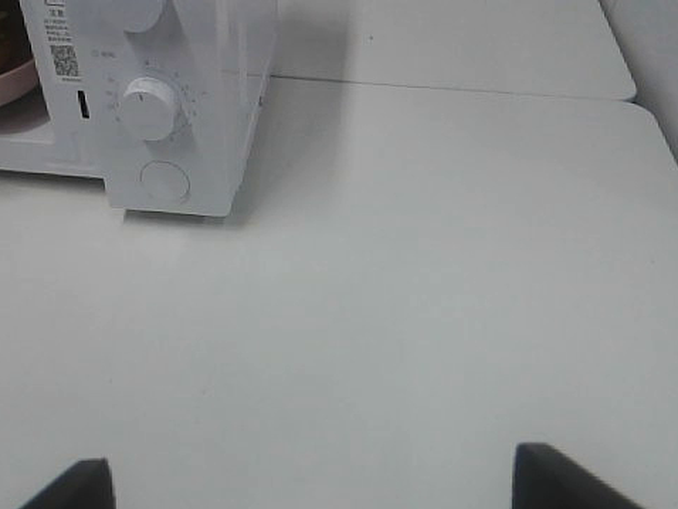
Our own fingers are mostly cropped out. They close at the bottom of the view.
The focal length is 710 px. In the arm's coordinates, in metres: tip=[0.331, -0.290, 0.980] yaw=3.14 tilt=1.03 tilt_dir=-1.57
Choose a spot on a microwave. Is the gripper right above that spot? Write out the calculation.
Microwave: at (145, 105)
Going straight down, the gripper lands: below the image
Error right in the image ≈ -0.096 m
Error up in the image ≈ 0.332 m
Image right, in the arm's axes = (cos(yaw), sin(yaw)) = (cos(3.14), sin(3.14)) = (-1.000, 0.002)
Image up, in the arm's axes = (-sin(yaw), cos(yaw)) = (-0.002, -1.000)
Move = error right × image right + error up × image up = -0.096 × (-1.000, 0.002) + 0.332 × (-0.002, -1.000) = (0.095, -0.332) m
New position = tip + move = (0.331, -0.290) + (0.095, -0.332) = (0.426, -0.622) m
Distance to move = √(0.095² + (-0.332)²) = 0.345 m
Lined up (within 0.02 m)? 0.345 ≥ 0.02, so no
